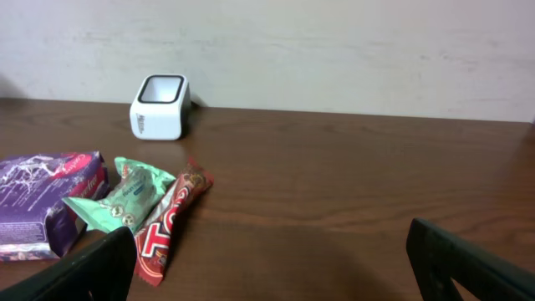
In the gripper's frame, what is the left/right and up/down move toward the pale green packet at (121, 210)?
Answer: left 150 mm, down 103 mm
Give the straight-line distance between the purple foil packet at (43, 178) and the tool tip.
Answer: 312 mm
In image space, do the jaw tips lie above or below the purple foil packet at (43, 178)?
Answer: below
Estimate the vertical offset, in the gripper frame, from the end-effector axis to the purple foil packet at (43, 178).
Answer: down 80 mm
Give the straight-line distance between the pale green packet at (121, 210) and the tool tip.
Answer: 240 mm
